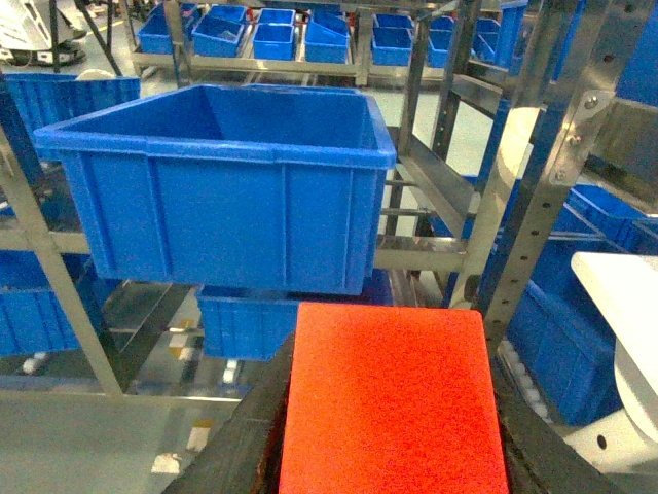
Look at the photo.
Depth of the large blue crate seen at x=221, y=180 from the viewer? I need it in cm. Approximately 40.6 cm.
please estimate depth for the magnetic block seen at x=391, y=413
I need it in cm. Approximately 6.6 cm.
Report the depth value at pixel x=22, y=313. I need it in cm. Approximately 88.3 cm.
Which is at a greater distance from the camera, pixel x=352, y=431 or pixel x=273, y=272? Pixel x=273, y=272.
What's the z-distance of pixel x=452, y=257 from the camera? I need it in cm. Approximately 62.6 cm.
